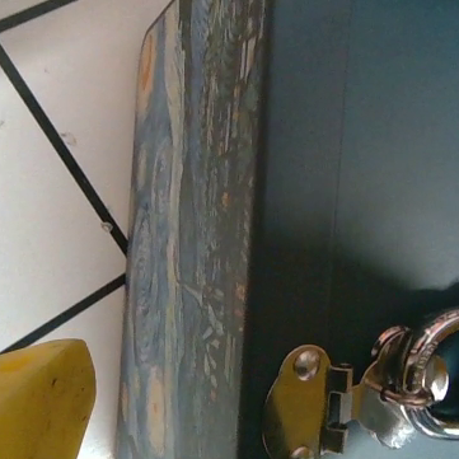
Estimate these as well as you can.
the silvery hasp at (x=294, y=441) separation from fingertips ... 1.3 centimeters.
